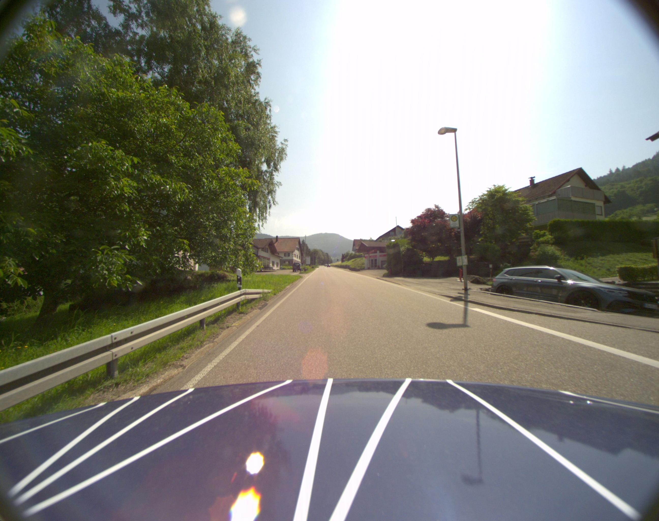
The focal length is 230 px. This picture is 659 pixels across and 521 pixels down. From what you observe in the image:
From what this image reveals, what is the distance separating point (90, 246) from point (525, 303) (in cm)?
1285

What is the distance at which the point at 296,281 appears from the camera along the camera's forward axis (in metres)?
18.3

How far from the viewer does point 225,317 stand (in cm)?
625

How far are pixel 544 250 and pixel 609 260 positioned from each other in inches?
243

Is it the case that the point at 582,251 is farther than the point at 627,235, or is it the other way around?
the point at 627,235

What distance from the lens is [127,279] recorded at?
5.66m

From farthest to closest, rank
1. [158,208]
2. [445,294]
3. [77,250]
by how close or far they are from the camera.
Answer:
[445,294] → [158,208] → [77,250]

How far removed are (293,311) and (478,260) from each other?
21.8m

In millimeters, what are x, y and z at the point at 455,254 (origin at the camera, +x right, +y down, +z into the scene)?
(13594, -995, 25181)

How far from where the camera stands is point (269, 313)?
767cm

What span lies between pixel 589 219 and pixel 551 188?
213 inches

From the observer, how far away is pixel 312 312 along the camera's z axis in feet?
25.1

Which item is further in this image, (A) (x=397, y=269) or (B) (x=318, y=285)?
(A) (x=397, y=269)

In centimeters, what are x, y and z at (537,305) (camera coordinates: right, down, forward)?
(711, 144, 795)

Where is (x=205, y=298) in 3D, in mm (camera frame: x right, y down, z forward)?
(-5069, 1424, 9367)

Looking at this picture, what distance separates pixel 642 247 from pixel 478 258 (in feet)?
50.7

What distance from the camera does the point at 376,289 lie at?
13.1 m

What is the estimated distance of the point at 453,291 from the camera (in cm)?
1206

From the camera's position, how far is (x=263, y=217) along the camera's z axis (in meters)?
16.3

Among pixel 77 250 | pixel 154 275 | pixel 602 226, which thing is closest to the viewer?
pixel 77 250

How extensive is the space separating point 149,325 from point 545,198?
40.7 m

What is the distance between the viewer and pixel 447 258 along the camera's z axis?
26470mm

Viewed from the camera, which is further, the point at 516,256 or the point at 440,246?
the point at 440,246
